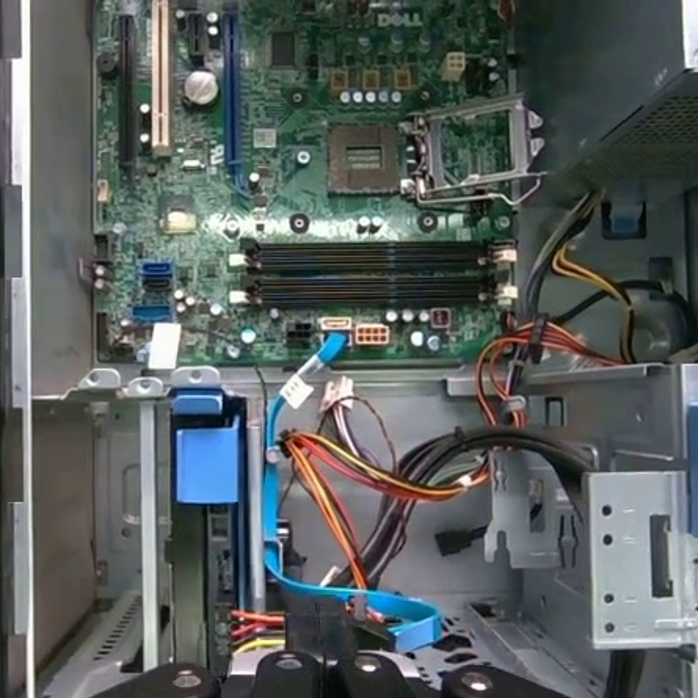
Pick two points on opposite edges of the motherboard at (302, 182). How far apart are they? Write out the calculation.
Real span ≈ 23.9 cm
Edges: (98, 182), (513, 182)
Span in the image = 513 - 98 = 415 px
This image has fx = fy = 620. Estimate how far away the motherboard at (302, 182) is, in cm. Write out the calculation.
Depth = focal length · real span / span in the image = 620 · 23.9 / 415 = 35.7 cm
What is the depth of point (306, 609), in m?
0.15
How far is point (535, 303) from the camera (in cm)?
35.2
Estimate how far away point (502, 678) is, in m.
0.10
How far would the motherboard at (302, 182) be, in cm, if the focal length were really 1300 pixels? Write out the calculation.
Depth = focal length · real span / span in the image = 1300 · 23.9 / 415 = 74.9 cm
